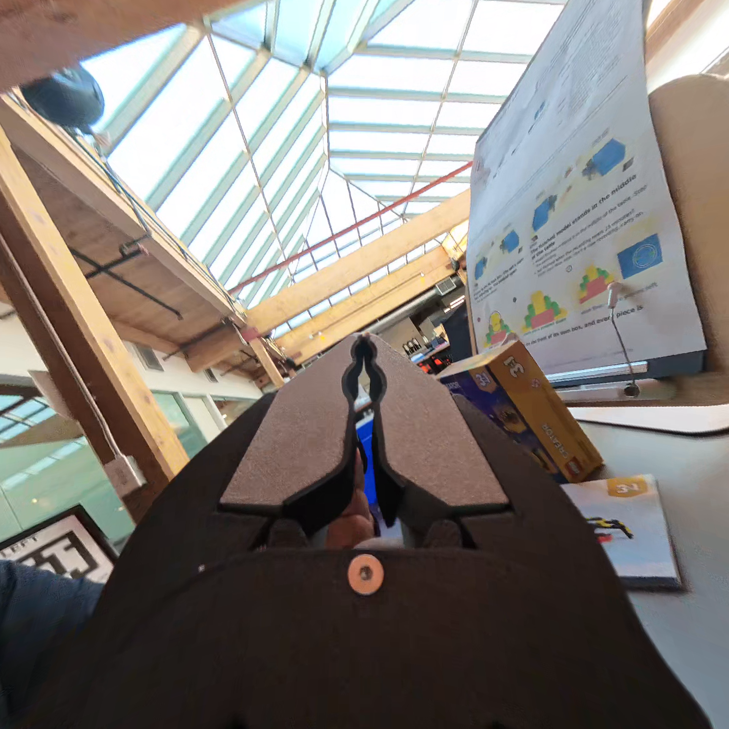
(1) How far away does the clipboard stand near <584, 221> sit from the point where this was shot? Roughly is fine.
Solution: About 290 millimetres
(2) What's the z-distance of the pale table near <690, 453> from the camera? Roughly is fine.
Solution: About 246 millimetres
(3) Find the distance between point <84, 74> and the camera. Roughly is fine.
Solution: About 1629 millimetres
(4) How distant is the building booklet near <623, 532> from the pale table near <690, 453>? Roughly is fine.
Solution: About 100 millimetres
